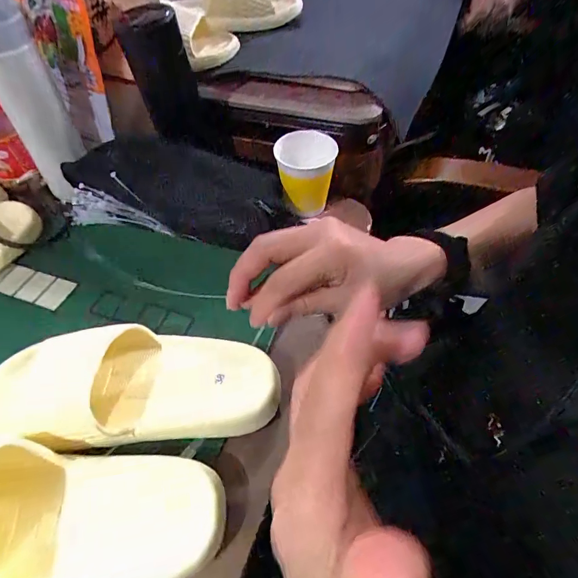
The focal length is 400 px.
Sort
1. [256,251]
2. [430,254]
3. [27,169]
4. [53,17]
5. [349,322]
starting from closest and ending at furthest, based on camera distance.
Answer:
[349,322], [256,251], [430,254], [53,17], [27,169]

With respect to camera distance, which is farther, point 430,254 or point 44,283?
point 44,283

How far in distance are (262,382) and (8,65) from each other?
0.407 meters

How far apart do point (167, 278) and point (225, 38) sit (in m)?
0.341

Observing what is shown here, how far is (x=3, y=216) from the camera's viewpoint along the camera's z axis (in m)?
0.496

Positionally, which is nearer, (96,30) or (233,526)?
(233,526)

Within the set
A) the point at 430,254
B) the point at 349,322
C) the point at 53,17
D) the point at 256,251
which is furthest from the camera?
the point at 53,17

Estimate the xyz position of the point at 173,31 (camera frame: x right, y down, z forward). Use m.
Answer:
(-0.121, -0.271, 0.425)

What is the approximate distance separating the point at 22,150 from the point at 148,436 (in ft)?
1.308

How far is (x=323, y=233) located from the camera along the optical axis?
0.282m

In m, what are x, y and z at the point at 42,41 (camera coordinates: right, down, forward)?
(-0.297, -0.299, 0.486)

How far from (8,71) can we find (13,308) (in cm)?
24.4

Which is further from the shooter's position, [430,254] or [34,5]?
[34,5]

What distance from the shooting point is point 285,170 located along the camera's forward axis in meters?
0.445

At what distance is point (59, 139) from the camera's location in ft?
1.611

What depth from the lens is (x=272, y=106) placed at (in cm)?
48.9

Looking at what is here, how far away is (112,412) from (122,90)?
37.8 cm

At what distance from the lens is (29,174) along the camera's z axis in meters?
0.526

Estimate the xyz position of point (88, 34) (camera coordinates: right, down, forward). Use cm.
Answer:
(-20.9, -26.6, 42.2)

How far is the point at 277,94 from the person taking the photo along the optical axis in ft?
1.605

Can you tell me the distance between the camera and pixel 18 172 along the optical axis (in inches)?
20.60

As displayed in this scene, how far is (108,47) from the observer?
0.429 meters

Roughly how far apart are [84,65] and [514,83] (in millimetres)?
726
